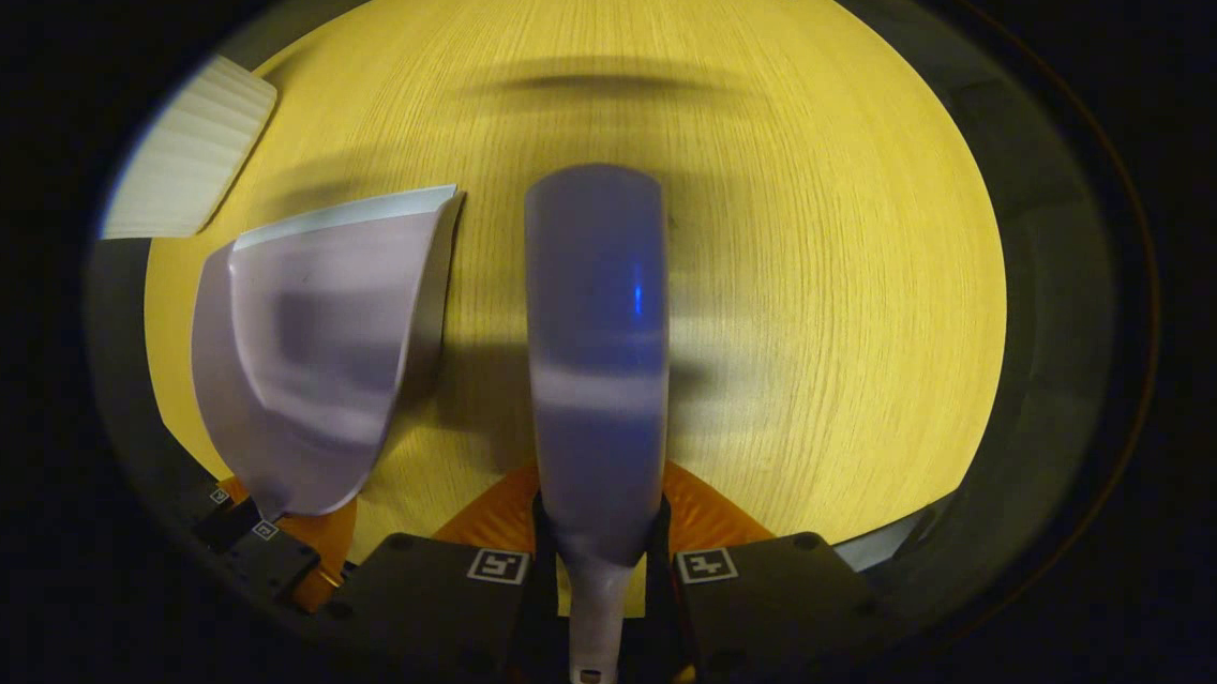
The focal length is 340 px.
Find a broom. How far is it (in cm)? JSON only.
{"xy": [595, 353], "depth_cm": 8.0}
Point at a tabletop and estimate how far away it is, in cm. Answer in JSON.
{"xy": [828, 257], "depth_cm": 12.8}
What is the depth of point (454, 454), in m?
0.143
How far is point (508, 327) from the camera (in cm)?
13.6
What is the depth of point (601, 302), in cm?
7.9
